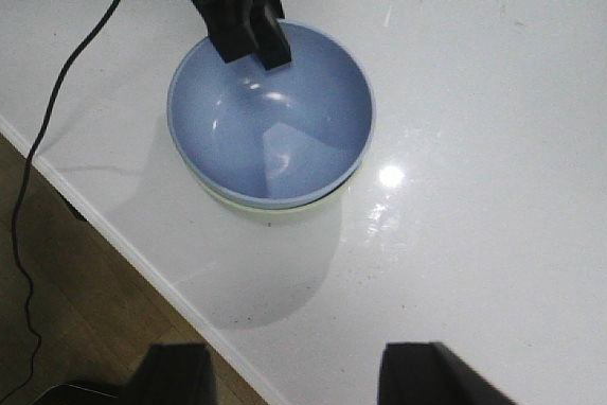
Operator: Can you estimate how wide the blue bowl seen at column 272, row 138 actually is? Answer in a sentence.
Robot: Measured across, the blue bowl seen at column 272, row 138 comes to 5 inches.
